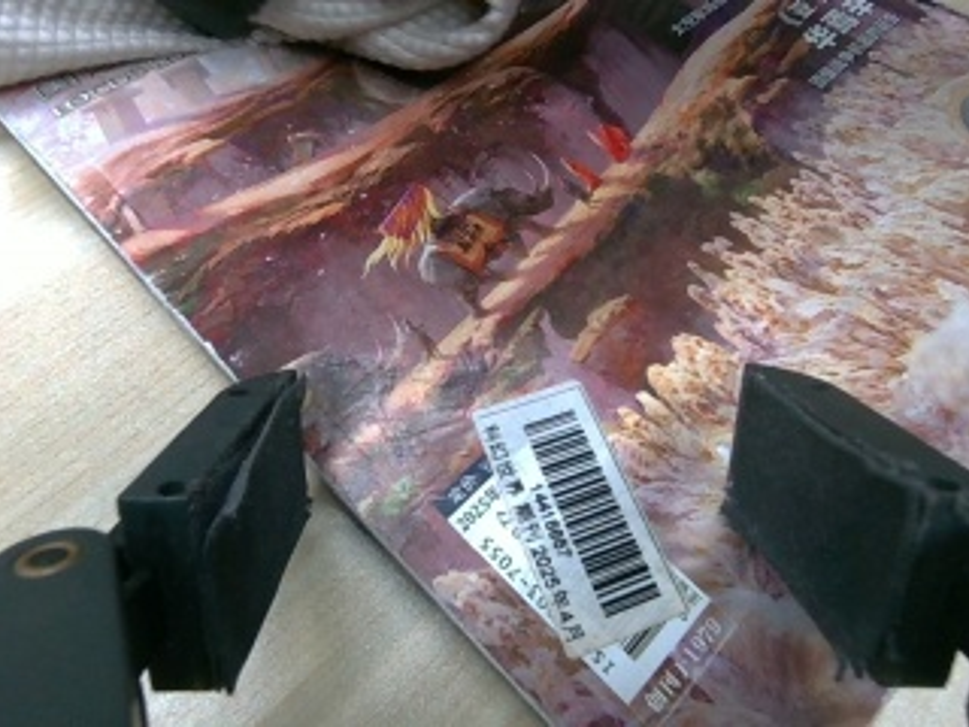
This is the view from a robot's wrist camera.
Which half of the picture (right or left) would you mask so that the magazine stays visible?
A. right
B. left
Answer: B
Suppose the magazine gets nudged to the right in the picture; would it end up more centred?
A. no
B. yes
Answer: A
